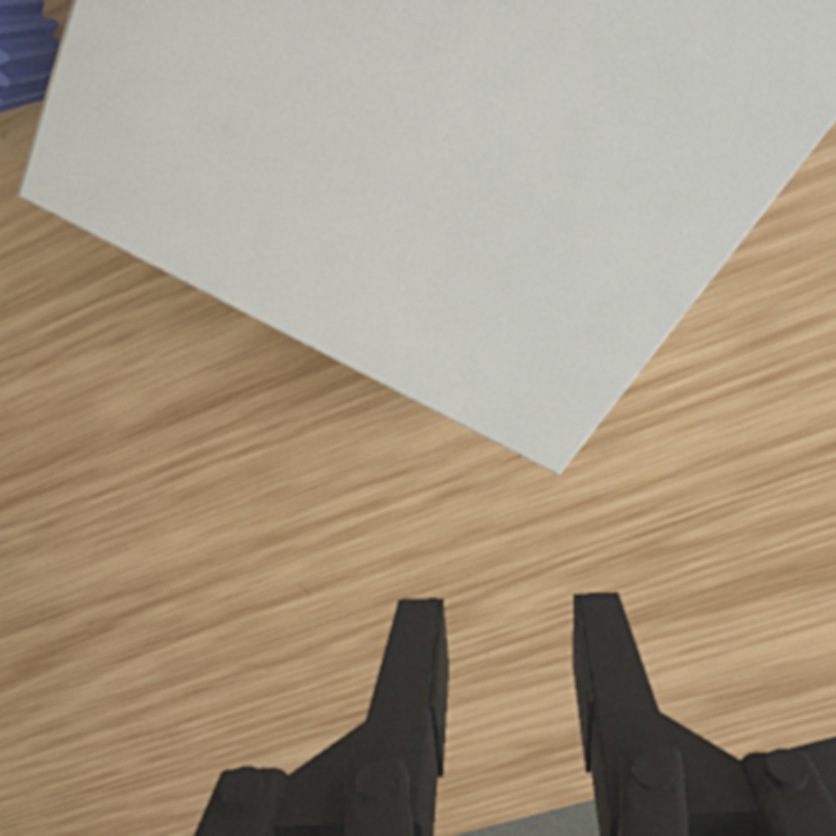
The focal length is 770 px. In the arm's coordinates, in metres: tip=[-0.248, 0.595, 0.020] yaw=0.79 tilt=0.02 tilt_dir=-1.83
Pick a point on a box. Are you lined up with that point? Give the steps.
Box: at (450, 173)
Where the gripper would land: (508, 368)
Error right in the image: about -0.008 m
Error up in the image: about 0.060 m
Image right, in the arm's axes = (cos(yaw), sin(yaw)) = (cos(0.79), sin(0.79)) = (0.704, 0.710)
Image up, in the arm's axes = (-sin(yaw), cos(yaw)) = (-0.710, 0.704)
Move = error right * image right + error up * image up = -0.008 * (0.704, 0.710) + 0.060 * (-0.710, 0.704) = (-0.048, 0.037) m
Goal = tip + move = (-0.248, 0.595) + (-0.048, 0.037) = (-0.296, 0.632) m
Distance to move = sqrt((-0.048)^2 + 0.037^2) = 0.061 m
Lined up (within 0.02 m)? 0.061 >= 0.02, so no
